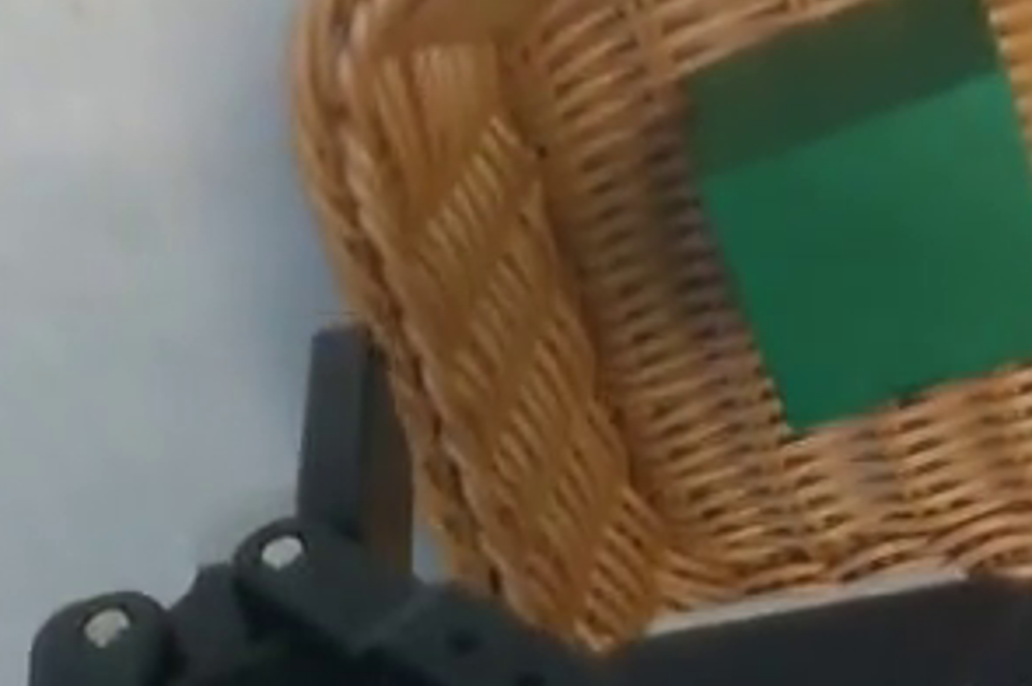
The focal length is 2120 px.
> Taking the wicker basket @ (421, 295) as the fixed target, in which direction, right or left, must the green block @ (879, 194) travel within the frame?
left
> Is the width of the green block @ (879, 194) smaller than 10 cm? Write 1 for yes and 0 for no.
1
